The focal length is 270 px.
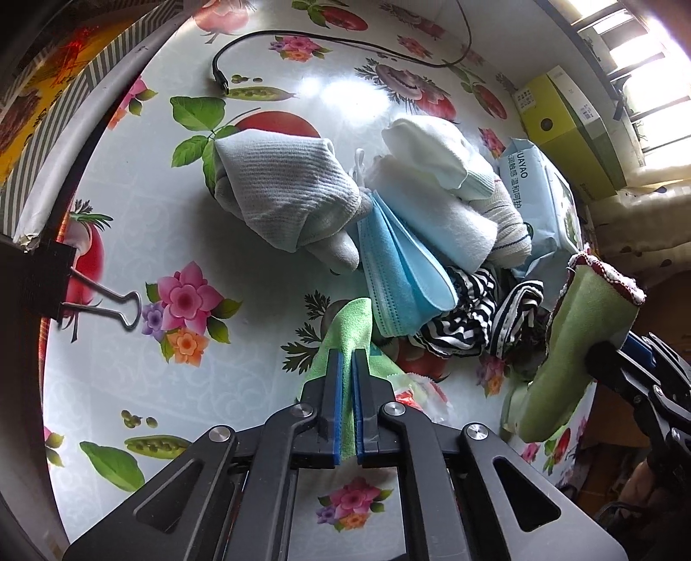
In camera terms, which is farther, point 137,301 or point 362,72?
point 362,72

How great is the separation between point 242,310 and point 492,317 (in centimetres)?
17.5

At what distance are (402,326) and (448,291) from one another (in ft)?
0.11

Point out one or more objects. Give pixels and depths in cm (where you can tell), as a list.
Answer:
- binder clip [53, 280]
- blue face mask [401, 276]: 14.7 cm
- striped cloth [470, 319]: 17.3 cm
- grey glove [284, 202]: 11.0 cm
- black cable [328, 38]
- light green cloth [351, 324]: 13.0 cm

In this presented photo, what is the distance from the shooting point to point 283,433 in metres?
0.07

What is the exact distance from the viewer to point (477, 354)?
186 mm

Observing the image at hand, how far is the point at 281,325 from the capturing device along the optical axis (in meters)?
0.15

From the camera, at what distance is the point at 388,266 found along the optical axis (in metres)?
0.15

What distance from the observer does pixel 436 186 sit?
0.512 ft

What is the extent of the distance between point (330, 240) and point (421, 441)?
0.10 meters

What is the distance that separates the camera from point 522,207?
7.91 inches

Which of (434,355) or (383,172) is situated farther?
(434,355)

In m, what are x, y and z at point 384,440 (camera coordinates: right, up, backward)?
(0.012, -0.045, -0.070)

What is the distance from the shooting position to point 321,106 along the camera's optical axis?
0.17 metres

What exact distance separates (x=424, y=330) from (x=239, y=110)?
0.20m

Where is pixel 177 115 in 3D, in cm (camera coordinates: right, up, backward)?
(-11.9, 12.5, -13.1)

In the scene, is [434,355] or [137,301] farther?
[434,355]

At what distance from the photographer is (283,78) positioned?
6.41 inches
